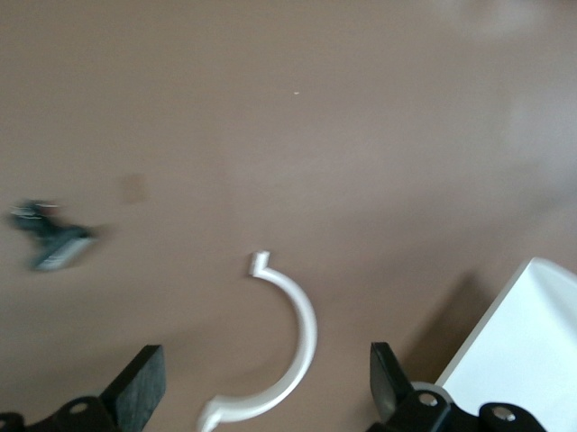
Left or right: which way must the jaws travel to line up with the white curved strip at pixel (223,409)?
left
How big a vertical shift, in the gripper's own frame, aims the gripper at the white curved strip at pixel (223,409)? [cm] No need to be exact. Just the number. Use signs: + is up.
-16
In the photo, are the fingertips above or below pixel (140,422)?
above
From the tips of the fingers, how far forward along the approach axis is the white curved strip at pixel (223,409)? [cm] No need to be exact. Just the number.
20
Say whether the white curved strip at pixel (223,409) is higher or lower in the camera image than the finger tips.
lower
